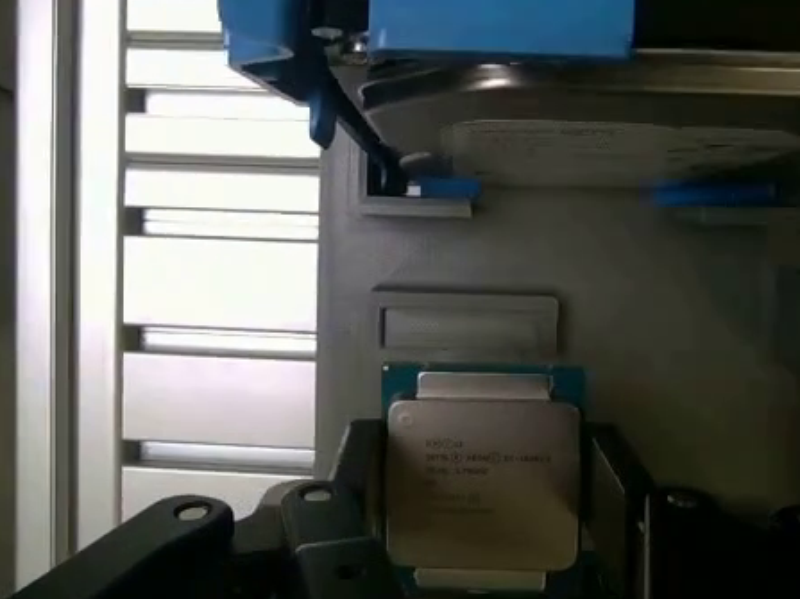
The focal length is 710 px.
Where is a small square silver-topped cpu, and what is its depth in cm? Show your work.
Position in the image: (482, 472)
Endpoints: (479, 569), (485, 378)
Size in pixels = sqrt((485 - 479)^2 + (569 - 378)^2) = 191 px
Physical size ≈ 3.8 cm
Distance = focal length * physical size / size in pixels = 710 * 3.8 / 191 = 14.1 cm
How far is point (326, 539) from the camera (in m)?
0.090
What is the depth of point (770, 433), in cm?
22.2
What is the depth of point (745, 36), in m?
0.073
